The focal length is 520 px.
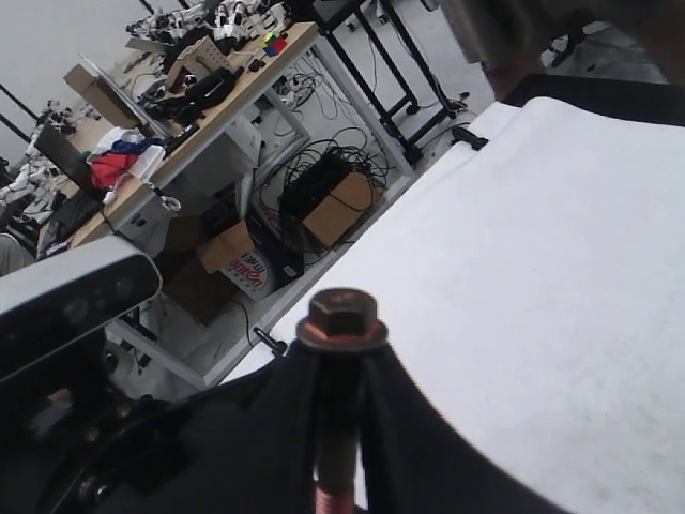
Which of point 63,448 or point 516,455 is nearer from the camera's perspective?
point 63,448

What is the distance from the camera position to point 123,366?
2.297 meters

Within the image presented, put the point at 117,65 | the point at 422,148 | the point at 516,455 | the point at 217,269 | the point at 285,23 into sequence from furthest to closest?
the point at 117,65, the point at 422,148, the point at 217,269, the point at 285,23, the point at 516,455

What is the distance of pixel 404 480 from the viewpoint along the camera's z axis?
0.068m

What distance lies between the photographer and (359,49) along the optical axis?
3138 millimetres

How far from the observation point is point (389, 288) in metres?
0.670

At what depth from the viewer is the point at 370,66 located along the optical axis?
9.568 feet

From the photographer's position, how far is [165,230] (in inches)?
84.64

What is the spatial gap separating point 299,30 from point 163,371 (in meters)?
1.409

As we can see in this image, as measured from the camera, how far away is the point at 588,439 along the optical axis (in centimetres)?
41.8

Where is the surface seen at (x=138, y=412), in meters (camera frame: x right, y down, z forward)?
(-0.075, 0.065, 0.193)

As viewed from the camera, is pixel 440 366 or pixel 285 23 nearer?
pixel 440 366

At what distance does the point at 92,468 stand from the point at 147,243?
2161 mm

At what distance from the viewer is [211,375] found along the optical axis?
6.614 feet

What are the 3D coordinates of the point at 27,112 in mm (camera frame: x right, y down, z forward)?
(-2115, -810, 3534)

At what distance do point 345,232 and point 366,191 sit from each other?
193mm

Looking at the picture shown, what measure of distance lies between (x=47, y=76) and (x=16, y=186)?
1.673m

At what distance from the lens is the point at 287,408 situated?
0.283 ft

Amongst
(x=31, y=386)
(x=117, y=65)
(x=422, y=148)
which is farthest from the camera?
(x=117, y=65)

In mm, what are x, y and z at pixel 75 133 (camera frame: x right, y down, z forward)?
(-1693, -636, 3335)

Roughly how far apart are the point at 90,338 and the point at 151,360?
2.212 metres

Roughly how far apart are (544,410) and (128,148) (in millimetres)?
1677

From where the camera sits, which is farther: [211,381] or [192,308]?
[192,308]
